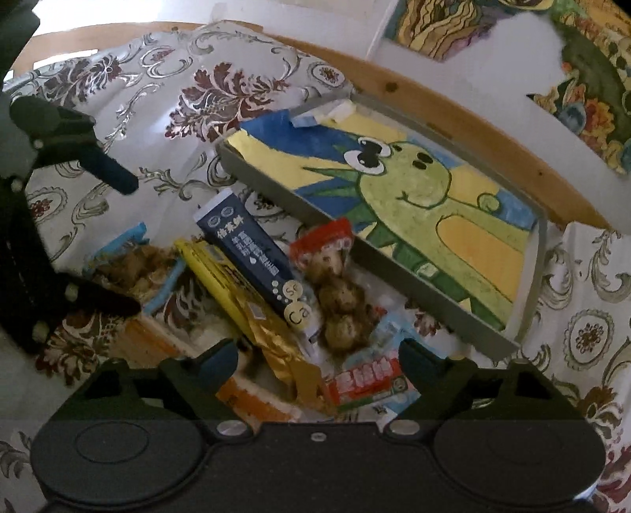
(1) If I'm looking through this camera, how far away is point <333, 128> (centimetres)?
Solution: Its depth is about 38.6 centimetres.
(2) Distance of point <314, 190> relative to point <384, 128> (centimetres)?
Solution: It's about 18.7 centimetres.
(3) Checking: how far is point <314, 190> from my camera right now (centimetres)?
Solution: 30.7 centimetres from the camera.
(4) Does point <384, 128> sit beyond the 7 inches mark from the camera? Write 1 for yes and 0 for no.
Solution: 1
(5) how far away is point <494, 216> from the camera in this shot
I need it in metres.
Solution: Around 0.330 metres.
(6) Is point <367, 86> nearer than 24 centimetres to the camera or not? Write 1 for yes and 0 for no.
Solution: 0
